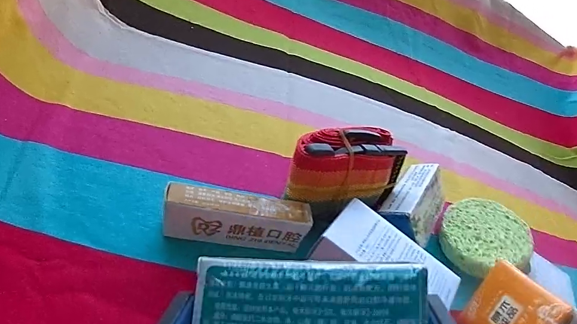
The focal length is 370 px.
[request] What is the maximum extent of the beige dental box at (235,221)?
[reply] 8.0 centimeters.
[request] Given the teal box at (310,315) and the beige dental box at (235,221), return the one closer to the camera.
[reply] The teal box.
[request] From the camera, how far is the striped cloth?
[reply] 19.9 centimeters.
